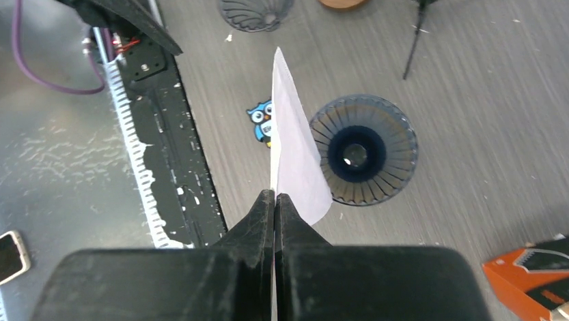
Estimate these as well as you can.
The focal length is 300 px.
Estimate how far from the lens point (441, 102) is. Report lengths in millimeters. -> 423 mm
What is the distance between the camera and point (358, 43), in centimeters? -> 44.8 cm
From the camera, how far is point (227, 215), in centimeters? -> 47.2 cm
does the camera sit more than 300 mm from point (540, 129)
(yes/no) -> yes
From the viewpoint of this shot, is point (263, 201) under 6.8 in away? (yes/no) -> yes
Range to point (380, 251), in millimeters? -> 34 mm
